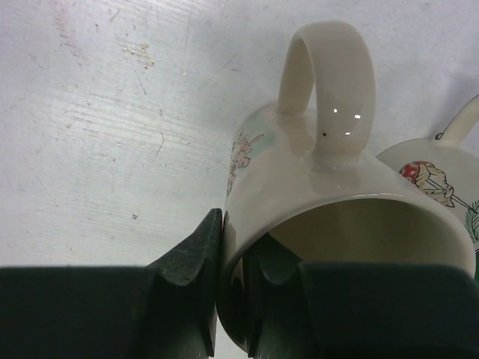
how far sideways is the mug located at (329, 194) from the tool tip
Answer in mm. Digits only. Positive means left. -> -29
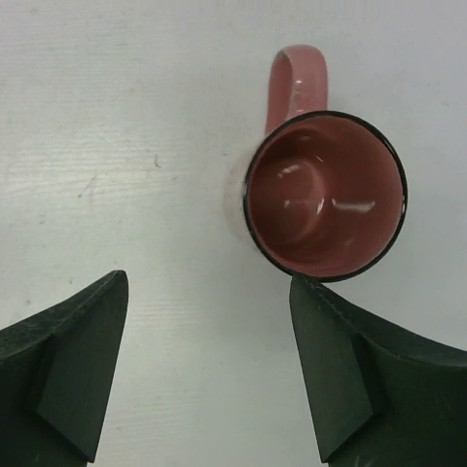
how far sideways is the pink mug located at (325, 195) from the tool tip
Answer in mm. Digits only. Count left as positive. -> -88
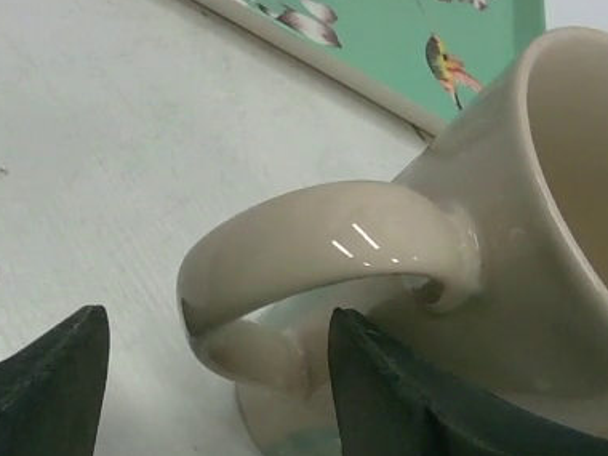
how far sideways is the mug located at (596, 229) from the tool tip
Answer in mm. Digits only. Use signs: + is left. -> -105
